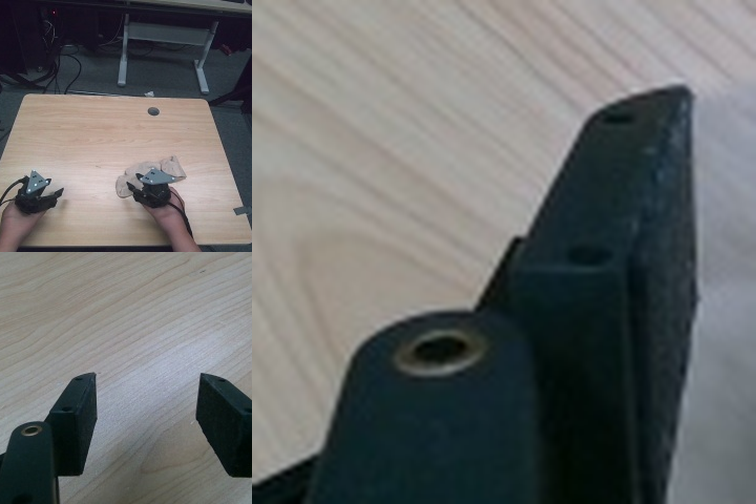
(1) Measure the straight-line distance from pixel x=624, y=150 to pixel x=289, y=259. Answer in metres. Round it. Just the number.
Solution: 0.10
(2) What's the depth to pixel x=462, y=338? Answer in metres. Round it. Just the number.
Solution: 0.07
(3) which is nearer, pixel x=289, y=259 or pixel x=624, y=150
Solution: pixel x=624, y=150
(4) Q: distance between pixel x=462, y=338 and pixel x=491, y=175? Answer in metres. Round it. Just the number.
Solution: 0.11
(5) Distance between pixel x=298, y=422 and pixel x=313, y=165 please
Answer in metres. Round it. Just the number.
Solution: 0.04
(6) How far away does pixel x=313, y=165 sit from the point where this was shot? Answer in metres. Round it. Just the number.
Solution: 0.19
